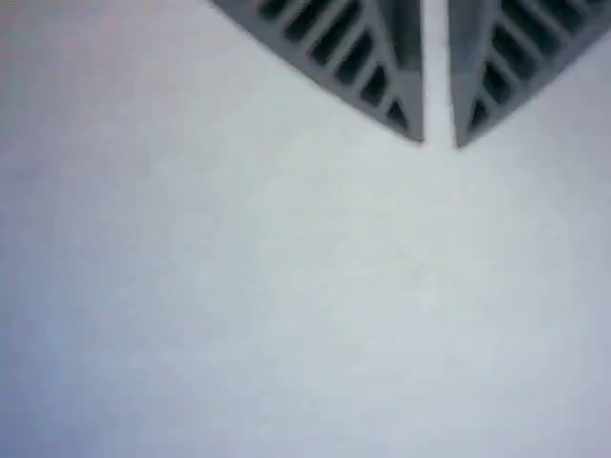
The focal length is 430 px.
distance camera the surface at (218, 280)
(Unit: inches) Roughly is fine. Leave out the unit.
7
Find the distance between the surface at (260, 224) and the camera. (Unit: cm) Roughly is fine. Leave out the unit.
19
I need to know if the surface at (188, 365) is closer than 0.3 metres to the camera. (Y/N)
Y
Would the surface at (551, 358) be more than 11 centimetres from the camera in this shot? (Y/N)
Y
